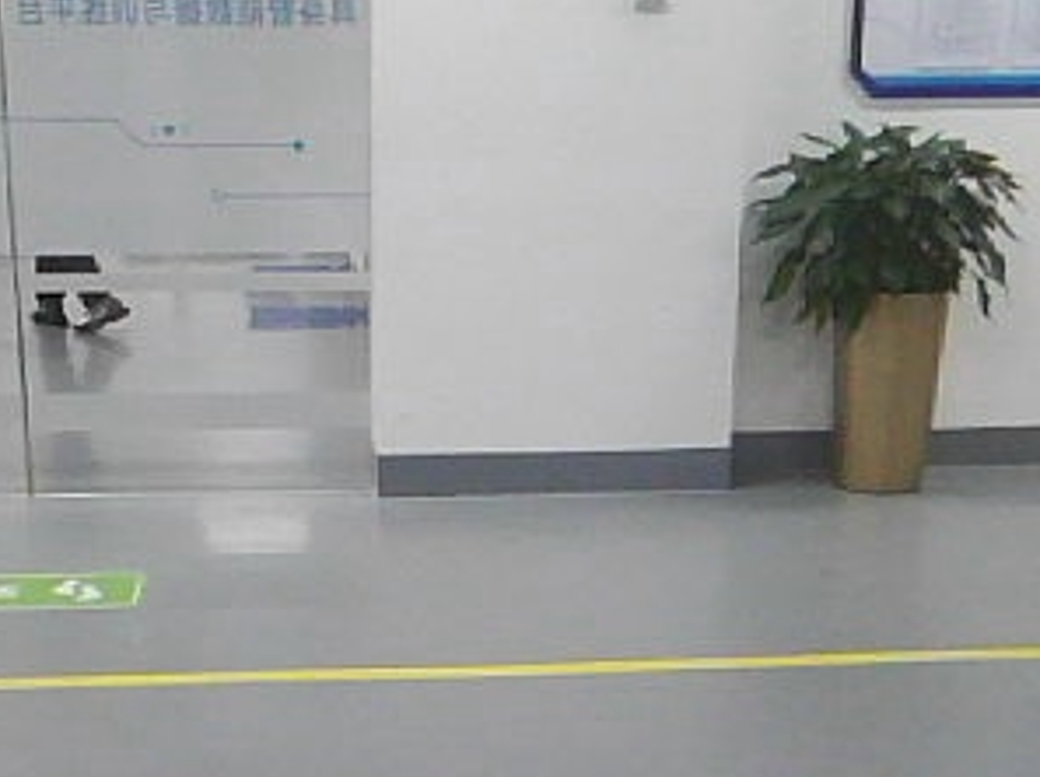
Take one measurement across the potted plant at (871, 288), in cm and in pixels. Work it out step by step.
Real size ≈ 87.8 cm
Opposite edges: (841, 484), (896, 127)
Size in pixels = √((896 - 841)² + (484 - 127)²) = 361 px
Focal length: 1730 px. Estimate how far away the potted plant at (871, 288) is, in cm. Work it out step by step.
Depth = focal length · real size / size in pixels = 1730 · 87.8 / 361 = 420.8 cm
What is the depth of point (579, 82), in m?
4.14
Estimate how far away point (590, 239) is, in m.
4.24
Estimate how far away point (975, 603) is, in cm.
341.8
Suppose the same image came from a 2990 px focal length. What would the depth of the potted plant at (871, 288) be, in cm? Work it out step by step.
Depth = focal length · real size / size in pixels = 2990 · 87.8 / 361 = 727.2 cm
